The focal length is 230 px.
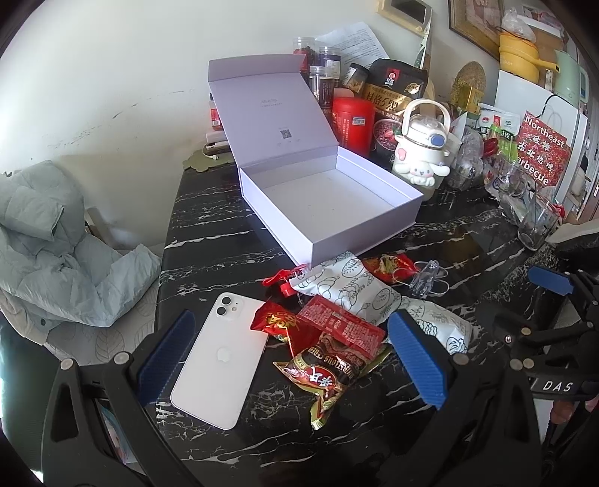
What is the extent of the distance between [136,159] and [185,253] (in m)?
0.488

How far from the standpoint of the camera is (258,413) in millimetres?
163

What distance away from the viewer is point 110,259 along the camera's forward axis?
58.5 cm

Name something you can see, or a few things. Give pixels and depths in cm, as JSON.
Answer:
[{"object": "black marble table", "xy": [210, 240], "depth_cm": 33.0}, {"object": "lilac box", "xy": [330, 199], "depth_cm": 40.0}, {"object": "white phone", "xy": [221, 356], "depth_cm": 19.8}]

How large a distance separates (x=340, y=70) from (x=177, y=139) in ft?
1.673

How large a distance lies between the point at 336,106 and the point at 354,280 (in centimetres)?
41.0

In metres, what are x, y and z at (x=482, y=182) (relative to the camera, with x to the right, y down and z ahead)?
(0.487, -0.147, 0.425)

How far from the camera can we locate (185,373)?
18.1cm

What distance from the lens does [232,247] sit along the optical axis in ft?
1.049

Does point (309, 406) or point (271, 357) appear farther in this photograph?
point (271, 357)

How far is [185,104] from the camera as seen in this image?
0.508m

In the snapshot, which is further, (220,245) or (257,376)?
(220,245)

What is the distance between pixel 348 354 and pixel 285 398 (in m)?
0.076

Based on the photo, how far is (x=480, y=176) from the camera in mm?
408

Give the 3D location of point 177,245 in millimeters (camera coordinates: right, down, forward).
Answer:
(-176, 9, 322)

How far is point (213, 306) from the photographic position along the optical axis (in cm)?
24.8

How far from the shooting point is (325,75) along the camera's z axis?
41.9 centimetres

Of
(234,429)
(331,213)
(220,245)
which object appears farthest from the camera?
(331,213)
